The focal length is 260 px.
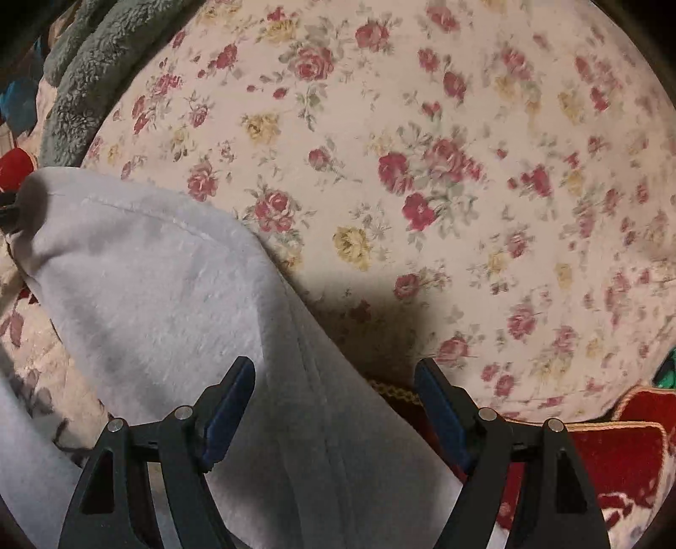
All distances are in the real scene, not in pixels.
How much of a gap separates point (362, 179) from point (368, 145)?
23 millimetres

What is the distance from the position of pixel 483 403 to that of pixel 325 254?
18.2 centimetres

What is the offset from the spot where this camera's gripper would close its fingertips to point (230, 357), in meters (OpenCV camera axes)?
(-0.068, 0.006, 0.023)

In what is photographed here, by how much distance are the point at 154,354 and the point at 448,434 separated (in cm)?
18.7

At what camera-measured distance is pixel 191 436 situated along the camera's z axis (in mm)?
65

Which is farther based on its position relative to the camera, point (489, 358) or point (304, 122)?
point (489, 358)

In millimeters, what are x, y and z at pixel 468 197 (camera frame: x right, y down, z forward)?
(86, -60, 144)

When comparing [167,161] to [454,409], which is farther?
[167,161]

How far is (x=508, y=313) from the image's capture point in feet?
0.521

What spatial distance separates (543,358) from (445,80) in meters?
0.227

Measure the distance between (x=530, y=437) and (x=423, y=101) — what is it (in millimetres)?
183

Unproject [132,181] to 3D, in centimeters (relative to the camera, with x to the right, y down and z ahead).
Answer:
(-18.1, -9.8, 16.3)

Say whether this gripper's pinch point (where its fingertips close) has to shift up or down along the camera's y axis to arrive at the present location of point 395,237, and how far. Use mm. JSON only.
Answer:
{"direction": "up", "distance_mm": 69}

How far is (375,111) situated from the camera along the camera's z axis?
133 mm

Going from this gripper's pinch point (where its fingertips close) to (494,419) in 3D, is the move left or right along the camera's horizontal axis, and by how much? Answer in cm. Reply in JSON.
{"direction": "right", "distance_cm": 5.3}

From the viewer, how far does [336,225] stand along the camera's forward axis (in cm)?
15.8

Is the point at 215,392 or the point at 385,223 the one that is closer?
the point at 215,392

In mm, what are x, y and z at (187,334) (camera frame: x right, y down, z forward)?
(-101, 30, 157)

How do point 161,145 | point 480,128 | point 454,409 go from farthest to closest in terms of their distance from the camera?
point 161,145, point 480,128, point 454,409

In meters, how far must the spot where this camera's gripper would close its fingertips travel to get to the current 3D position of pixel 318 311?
0.051

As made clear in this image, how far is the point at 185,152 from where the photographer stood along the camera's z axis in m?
0.154

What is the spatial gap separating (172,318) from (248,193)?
0.103 metres

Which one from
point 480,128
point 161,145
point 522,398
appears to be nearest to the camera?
point 480,128

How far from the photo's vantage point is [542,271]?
0.149 m

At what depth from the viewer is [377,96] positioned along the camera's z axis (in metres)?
0.129

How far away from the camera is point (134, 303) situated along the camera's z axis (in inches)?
6.19

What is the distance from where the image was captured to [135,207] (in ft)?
0.508
